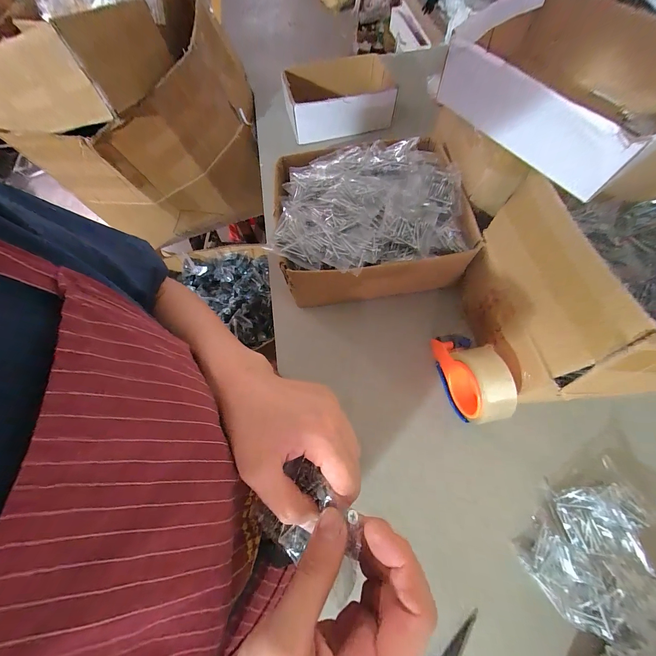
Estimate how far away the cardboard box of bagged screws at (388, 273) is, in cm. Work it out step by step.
Edges: (274, 215), (473, 215)
True size ≈ 35.6 cm
Size in the image = 473 - 274 = 199 px
Focal length ≈ 280 px
Distance = focal length * true size / size in the image = 280 * 35.6 / 199 = 50.1 cm
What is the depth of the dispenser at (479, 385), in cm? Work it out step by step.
Edges: (458, 336), (491, 422)
True size ≈ 13.5 cm
Size in the image = sqrt((491 - 458)^2 + (422 - 336)^2) = 92 px
Distance = focal length * true size / size in the image = 280 * 13.5 / 92 = 41.1 cm
